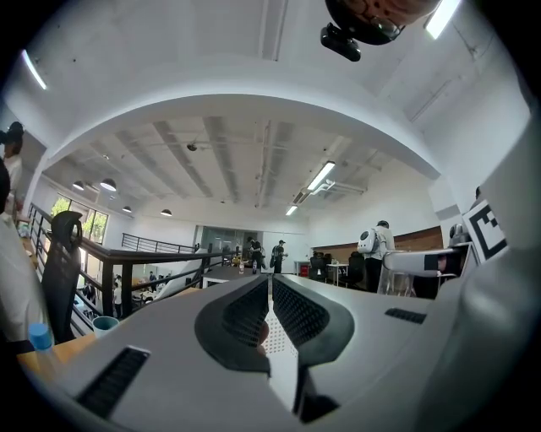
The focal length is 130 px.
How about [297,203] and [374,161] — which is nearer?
[374,161]

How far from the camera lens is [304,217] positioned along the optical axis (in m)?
6.60

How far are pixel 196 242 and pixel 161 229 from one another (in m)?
2.09

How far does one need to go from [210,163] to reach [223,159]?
0.66 m

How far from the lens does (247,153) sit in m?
3.39

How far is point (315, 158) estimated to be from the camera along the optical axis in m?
3.21

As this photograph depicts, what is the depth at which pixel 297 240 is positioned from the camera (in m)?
6.27

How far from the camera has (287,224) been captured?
6450 mm

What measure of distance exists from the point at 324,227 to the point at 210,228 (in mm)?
5482

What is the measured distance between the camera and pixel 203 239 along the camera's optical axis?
5937 mm

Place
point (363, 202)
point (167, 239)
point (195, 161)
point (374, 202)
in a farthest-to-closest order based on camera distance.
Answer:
1. point (167, 239)
2. point (195, 161)
3. point (363, 202)
4. point (374, 202)

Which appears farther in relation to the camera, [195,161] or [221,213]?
[221,213]

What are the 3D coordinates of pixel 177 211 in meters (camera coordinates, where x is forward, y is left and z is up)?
(5.837, 4.830, 0.153)

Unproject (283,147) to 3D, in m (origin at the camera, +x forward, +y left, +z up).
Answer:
(2.957, -0.326, 1.674)

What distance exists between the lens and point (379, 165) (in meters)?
2.68

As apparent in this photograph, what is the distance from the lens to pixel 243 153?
3.44m

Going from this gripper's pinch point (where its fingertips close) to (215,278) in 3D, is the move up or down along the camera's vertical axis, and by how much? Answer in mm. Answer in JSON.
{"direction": "down", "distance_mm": 815}

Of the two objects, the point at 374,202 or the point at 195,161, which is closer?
the point at 374,202

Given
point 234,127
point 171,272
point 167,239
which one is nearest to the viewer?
point 234,127

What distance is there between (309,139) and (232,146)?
2.02 m

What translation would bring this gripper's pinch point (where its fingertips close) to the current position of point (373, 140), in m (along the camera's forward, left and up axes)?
(0.884, -1.046, 0.814)

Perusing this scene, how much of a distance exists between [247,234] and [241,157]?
3.78 m

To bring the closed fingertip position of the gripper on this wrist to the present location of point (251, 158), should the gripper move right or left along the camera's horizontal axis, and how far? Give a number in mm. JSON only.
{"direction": "left", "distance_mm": 569}

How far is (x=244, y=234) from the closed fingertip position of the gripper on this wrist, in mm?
6317

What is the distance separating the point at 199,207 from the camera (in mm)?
6082

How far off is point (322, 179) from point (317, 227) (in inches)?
133.13

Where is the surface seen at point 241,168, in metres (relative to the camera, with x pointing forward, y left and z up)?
(4.094, 0.976, 1.548)
